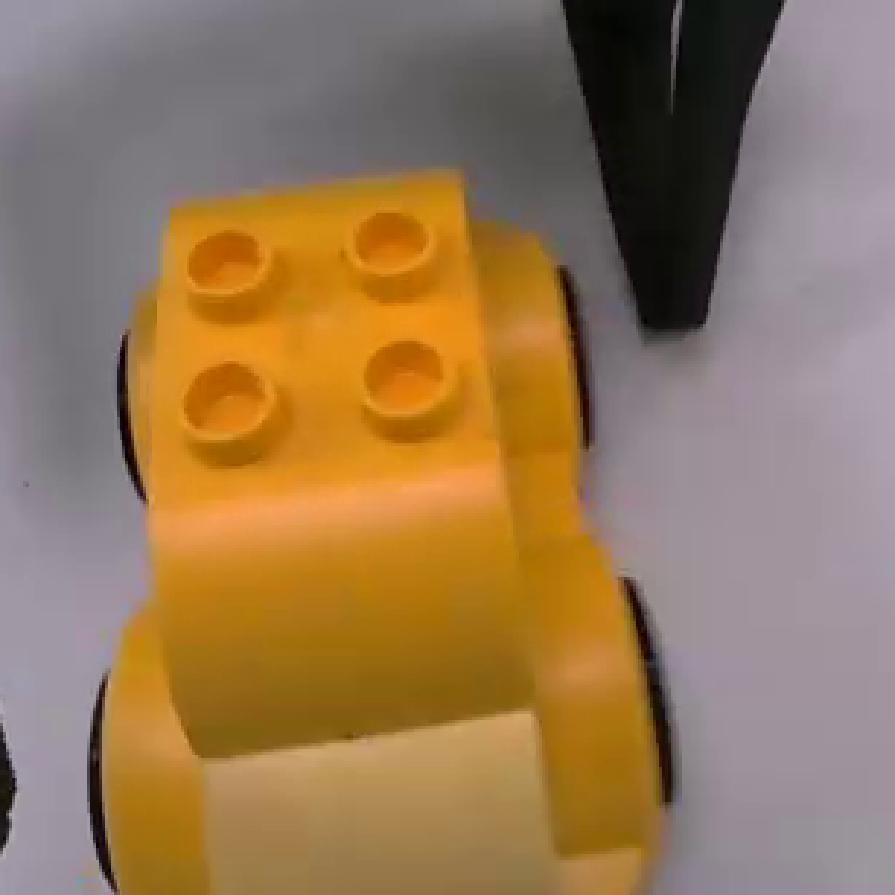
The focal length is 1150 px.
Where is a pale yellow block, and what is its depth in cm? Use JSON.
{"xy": [397, 846], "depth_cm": 11.0}
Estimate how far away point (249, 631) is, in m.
0.10
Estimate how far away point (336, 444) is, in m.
0.11
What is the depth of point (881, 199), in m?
0.20
